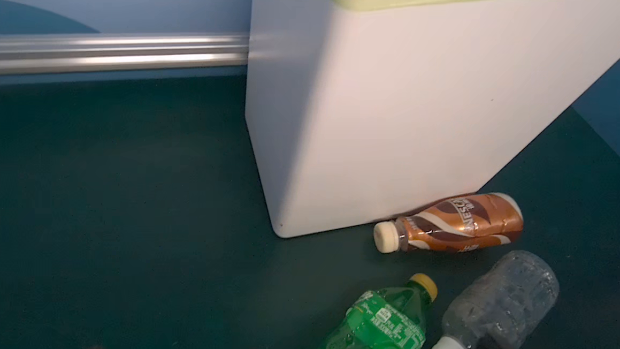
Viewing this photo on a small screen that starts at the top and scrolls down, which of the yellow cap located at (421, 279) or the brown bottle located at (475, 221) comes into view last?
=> the yellow cap
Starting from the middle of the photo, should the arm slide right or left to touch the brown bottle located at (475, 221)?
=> right
